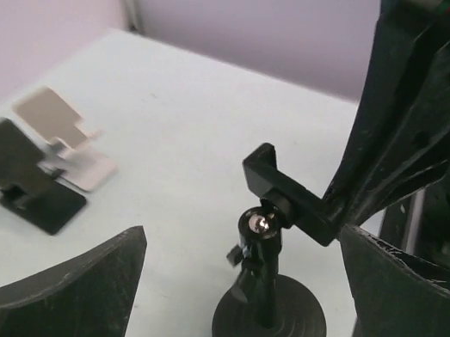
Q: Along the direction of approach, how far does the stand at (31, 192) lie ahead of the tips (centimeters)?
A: 19.5 cm
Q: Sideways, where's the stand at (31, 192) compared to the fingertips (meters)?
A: 0.275 m to the left
